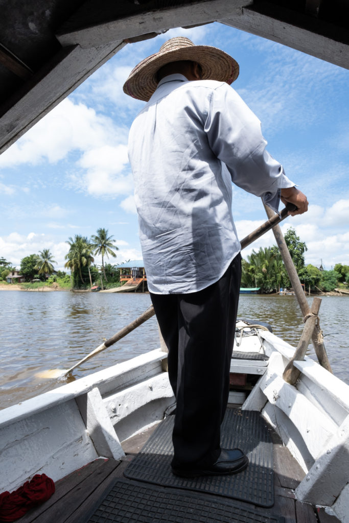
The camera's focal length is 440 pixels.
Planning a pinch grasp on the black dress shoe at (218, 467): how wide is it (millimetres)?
about 103 millimetres
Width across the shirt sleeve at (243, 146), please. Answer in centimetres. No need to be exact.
about 16 centimetres
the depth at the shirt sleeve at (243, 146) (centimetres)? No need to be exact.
about 145 centimetres
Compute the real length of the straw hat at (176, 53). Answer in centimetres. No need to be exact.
about 42 centimetres
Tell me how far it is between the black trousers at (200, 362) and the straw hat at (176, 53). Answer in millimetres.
about 1150 millimetres
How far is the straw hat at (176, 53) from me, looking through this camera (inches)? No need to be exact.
about 66 inches
